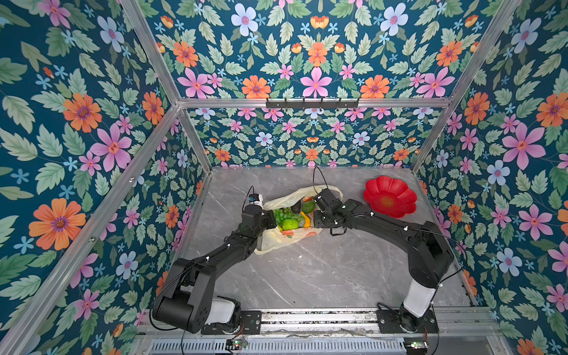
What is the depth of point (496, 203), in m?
0.766
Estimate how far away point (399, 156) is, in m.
1.214
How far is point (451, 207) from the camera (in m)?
0.985
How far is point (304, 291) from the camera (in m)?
0.826
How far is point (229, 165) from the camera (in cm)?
125.9
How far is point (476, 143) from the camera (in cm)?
84.4
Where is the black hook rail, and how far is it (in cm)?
(303, 104), 94.4 cm
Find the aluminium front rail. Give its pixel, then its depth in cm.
(291, 320), 77.1 cm
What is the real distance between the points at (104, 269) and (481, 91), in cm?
141.0
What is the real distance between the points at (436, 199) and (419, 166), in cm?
22.5
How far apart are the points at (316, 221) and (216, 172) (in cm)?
71.4
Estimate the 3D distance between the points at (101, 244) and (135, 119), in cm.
41.4
